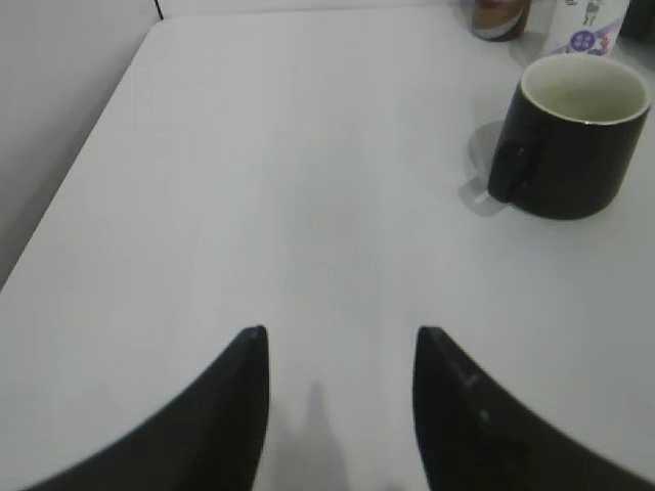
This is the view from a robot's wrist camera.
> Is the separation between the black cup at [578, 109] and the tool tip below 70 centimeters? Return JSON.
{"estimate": true}
